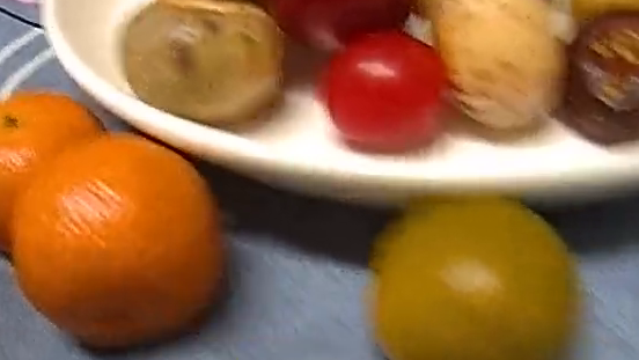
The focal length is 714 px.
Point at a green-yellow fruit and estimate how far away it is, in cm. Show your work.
Position in the image: (473, 298)
Edges: (369, 304), (581, 298)
Size in the image = sqrt((581 - 369)^2 + (304 - 298)^2) = 212 px
True size: about 3.9 cm
Distance = focal length * true size / size in the image = 714 * 3.9 / 212 = 13.1 cm
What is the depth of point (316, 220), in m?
0.170
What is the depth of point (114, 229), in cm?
13.1
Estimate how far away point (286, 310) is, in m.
0.156
